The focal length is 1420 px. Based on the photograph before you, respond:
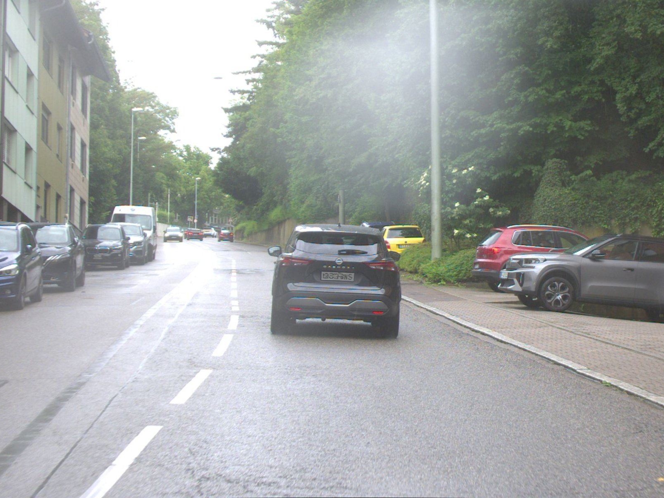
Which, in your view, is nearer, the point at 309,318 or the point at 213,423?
the point at 213,423

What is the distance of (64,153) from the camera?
5449 cm

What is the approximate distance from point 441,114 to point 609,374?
25344mm

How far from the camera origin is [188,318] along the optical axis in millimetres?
22870

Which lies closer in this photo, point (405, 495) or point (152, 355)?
point (405, 495)

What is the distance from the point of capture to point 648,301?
26.8m

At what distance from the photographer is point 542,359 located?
56.9 feet

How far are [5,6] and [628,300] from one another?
2256 centimetres

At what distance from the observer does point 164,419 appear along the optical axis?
1113 cm

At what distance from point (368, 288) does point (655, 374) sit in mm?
5055

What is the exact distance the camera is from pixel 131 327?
68.0ft

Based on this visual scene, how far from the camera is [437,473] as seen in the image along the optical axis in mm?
9014

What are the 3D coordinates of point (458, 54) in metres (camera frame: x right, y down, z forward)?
(3.55, -5.40, 39.77)

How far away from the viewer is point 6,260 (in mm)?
25727

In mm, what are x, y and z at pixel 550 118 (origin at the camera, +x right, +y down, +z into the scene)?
(5818, -3467, 37808)

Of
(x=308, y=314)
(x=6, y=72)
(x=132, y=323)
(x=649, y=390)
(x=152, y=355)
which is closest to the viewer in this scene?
(x=649, y=390)

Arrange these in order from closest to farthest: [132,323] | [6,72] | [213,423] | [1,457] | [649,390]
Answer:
[1,457] → [213,423] → [649,390] → [132,323] → [6,72]

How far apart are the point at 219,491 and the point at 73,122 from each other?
50380 mm

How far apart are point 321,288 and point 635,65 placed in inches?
811

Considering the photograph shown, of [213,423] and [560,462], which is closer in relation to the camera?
[560,462]

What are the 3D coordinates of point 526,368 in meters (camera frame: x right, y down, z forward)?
(2.19, 1.34, 16.05)

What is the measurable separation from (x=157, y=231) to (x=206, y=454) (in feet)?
162

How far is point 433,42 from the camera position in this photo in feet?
141
